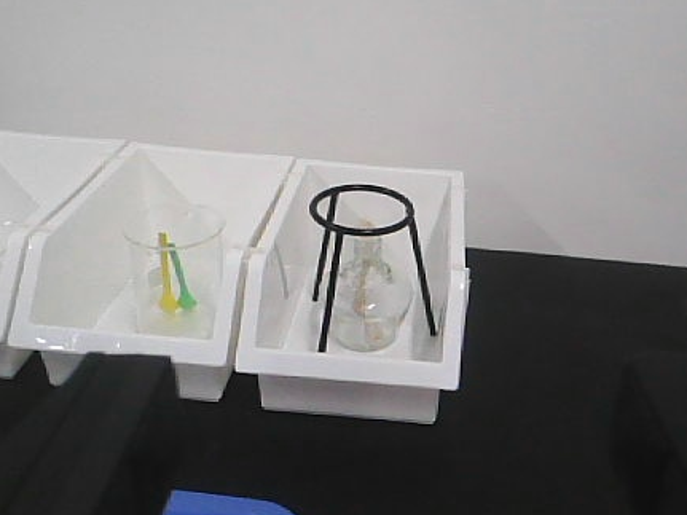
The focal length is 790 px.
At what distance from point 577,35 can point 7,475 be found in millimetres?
690

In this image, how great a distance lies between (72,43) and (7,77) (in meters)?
0.080

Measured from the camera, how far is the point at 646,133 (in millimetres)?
727

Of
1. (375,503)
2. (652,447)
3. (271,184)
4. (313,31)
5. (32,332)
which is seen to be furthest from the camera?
(313,31)

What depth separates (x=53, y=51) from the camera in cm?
77.7

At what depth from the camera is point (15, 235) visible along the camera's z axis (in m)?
0.592

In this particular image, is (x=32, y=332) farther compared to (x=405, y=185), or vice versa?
(x=405, y=185)

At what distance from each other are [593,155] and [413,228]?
240mm

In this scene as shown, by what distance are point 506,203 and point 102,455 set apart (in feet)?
2.371

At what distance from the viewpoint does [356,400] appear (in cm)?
58.1

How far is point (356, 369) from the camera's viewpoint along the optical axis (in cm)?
54.6

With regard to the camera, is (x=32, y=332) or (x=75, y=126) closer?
(x=32, y=332)

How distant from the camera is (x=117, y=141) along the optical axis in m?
0.759

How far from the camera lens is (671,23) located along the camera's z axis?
0.673 metres

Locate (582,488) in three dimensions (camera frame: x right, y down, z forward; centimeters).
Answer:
(16.2, 15.6, 53.8)

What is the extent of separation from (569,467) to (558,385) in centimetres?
8.7

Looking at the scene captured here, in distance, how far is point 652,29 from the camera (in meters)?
0.679

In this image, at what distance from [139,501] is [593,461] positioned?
1.687 ft

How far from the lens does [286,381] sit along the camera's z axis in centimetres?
57.7

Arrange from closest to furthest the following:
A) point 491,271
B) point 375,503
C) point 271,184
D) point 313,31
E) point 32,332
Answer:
point 375,503 → point 32,332 → point 271,184 → point 313,31 → point 491,271

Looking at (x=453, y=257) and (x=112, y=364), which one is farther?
(x=453, y=257)

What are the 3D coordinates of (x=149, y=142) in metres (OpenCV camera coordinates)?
(-0.195, -0.116, 0.811)

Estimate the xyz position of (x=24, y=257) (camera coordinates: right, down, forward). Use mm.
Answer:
(-226, -1, 589)
